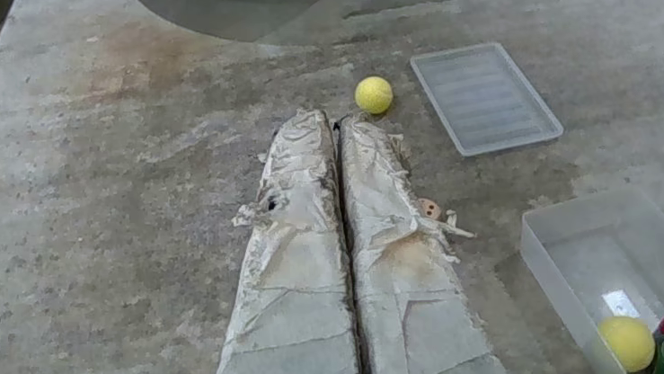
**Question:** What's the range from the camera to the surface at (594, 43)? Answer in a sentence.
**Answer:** Along the camera's viewing axis, the surface at (594, 43) is 1154 millimetres out.

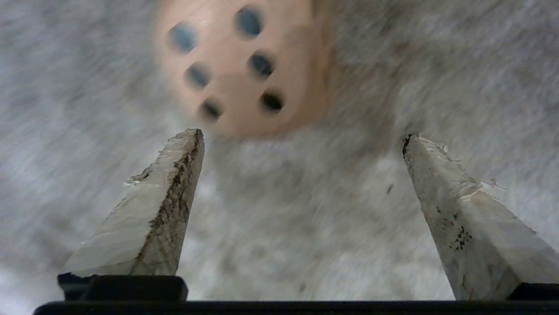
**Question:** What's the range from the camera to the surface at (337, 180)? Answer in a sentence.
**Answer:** Along the camera's viewing axis, the surface at (337, 180) is 151 millimetres out.

